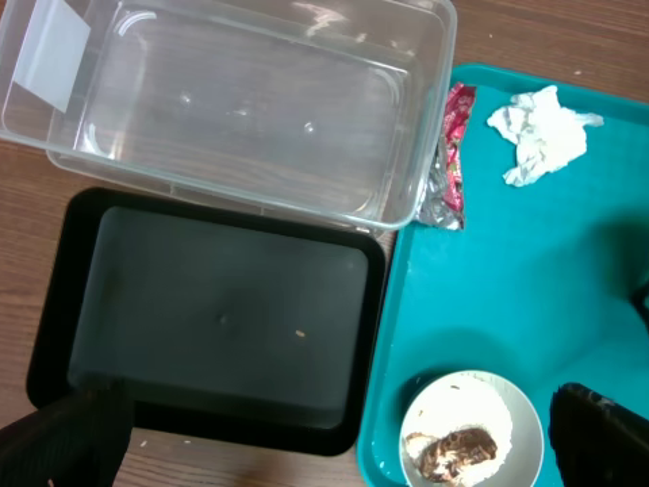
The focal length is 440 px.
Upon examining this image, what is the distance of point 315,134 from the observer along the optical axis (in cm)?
41.7

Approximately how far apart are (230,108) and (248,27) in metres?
0.081

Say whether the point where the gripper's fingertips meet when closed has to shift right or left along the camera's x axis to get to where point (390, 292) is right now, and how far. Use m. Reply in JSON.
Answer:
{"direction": "right", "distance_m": 0.057}

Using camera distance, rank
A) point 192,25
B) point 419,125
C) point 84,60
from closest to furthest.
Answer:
point 419,125
point 84,60
point 192,25

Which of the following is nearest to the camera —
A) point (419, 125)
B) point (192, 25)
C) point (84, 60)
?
point (419, 125)

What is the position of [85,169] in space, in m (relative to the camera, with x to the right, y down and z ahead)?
(-0.215, -0.067, 0.405)

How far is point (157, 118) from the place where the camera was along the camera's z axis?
0.414 m

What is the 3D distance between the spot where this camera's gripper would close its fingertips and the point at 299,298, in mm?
309

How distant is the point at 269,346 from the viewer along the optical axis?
0.399m

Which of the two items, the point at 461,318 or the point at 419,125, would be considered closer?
the point at 419,125

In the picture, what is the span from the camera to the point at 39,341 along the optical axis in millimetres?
362

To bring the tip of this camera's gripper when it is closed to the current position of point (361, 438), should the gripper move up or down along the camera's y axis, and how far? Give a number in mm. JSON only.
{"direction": "down", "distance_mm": 139}

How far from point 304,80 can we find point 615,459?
40.4 centimetres

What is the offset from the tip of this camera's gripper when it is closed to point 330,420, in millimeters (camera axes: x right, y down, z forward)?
(3, 125, 299)

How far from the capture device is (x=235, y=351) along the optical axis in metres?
0.398

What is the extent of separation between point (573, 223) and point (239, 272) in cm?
32.3

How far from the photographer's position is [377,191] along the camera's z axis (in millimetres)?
414

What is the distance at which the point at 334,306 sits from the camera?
40.3 centimetres

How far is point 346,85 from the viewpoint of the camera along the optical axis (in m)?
0.421

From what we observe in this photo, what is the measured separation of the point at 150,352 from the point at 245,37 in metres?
0.305

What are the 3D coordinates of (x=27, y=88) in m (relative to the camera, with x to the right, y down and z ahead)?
(-0.222, -0.116, 0.336)

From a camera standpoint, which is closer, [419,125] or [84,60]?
[419,125]

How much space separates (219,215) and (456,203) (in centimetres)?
21.7

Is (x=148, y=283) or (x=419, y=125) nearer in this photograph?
(x=419, y=125)

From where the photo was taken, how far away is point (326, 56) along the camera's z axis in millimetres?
422

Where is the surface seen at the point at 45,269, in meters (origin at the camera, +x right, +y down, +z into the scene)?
(-0.248, 0.024, 0.399)

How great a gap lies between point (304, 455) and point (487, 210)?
281 millimetres
